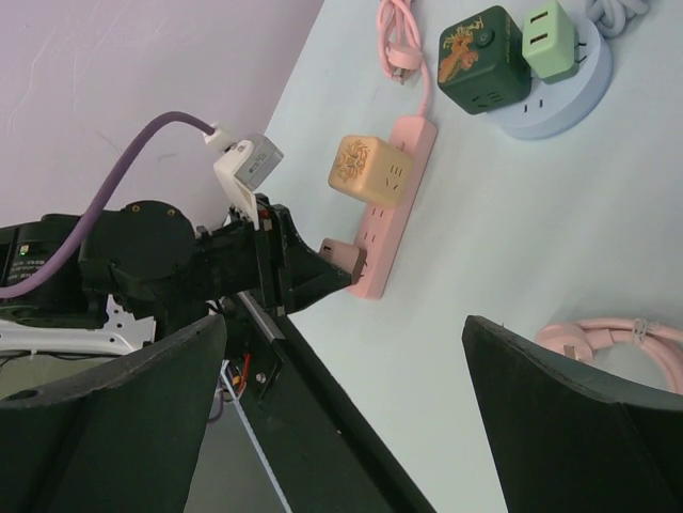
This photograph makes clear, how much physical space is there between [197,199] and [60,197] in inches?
8.96

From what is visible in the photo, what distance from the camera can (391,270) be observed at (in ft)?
1.513

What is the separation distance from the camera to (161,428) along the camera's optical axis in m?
0.103

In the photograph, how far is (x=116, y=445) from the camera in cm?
8.5

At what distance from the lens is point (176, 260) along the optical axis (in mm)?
281

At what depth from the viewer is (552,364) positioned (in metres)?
0.095

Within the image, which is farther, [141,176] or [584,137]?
[141,176]

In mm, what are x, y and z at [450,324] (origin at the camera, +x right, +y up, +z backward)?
(98, -61, -393)

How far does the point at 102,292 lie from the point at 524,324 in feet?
1.088

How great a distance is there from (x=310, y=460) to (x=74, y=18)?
0.690 metres

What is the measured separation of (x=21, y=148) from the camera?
0.636 m

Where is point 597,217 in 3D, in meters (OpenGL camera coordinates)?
(0.194, 0.033, -0.320)

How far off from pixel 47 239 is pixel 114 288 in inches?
2.48

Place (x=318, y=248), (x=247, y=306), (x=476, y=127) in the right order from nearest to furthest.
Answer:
(x=476, y=127), (x=318, y=248), (x=247, y=306)

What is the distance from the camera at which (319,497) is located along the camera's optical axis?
46.0 centimetres

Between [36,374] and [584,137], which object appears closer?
[584,137]

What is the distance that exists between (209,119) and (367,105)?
0.357m

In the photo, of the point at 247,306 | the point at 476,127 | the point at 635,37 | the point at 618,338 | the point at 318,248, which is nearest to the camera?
the point at 618,338

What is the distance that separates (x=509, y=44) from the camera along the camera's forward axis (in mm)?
317

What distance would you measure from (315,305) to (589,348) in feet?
1.082

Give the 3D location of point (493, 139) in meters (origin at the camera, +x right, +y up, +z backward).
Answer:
(0.142, 0.116, -0.401)

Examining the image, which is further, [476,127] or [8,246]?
[476,127]

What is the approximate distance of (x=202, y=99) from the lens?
74.2cm
